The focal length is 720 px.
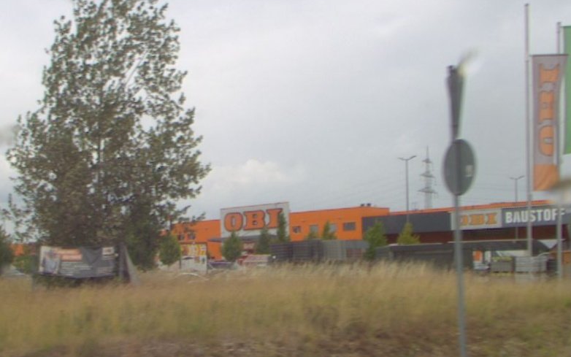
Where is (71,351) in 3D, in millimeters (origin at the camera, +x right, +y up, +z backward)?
(-3027, -2327, -9677)

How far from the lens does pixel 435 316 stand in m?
13.2

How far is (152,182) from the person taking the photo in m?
22.3

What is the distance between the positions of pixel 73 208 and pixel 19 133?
13.0ft

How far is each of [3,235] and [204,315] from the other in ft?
135

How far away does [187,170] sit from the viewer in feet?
74.1

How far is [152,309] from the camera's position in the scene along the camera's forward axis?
11493 millimetres

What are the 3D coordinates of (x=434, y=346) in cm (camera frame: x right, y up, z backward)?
(236, -258, -1168)

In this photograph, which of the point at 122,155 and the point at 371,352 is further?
the point at 122,155

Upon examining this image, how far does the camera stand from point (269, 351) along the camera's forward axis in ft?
33.2

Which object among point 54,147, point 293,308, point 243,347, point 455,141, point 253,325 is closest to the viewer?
point 455,141

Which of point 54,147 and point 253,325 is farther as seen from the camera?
point 54,147

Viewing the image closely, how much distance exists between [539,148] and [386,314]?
1513 centimetres

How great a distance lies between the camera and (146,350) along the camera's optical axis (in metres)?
9.94

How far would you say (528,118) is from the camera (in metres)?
25.7

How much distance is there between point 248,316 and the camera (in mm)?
11612

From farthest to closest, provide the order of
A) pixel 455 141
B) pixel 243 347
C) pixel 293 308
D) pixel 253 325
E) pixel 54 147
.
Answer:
pixel 54 147 > pixel 293 308 > pixel 253 325 > pixel 243 347 > pixel 455 141

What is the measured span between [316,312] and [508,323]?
4373 mm

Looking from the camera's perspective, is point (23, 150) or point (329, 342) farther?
point (23, 150)

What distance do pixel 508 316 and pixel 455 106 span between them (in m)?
7.40

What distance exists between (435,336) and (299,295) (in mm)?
2387

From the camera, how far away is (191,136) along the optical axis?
2227 centimetres

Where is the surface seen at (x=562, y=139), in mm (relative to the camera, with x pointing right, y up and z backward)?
(9802, 1210, -28072)
